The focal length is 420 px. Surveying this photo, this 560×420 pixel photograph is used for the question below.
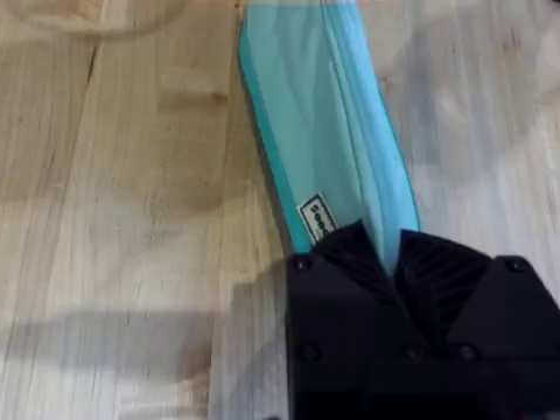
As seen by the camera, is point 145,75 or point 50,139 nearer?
point 50,139

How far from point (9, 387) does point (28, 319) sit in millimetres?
34

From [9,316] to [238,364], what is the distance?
12.4 centimetres

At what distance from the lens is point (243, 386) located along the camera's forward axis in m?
0.237

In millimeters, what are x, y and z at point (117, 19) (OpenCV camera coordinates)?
(-114, -134, 299)

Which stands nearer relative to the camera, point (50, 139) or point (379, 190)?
point (379, 190)

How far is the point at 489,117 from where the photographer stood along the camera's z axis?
34.5 cm

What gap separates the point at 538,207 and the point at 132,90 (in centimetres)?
30.8

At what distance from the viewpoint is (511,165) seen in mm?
333

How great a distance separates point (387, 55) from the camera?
1.123 feet

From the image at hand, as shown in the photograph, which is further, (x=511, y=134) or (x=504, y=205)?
(x=511, y=134)

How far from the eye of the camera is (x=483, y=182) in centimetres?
32.2

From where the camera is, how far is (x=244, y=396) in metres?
0.235

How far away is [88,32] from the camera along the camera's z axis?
0.290 metres

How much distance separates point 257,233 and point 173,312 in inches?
2.71

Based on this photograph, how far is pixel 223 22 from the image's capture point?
317 mm

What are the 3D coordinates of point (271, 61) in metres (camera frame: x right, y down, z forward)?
(-0.005, -0.080, 0.230)

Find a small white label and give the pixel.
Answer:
[315, 218]
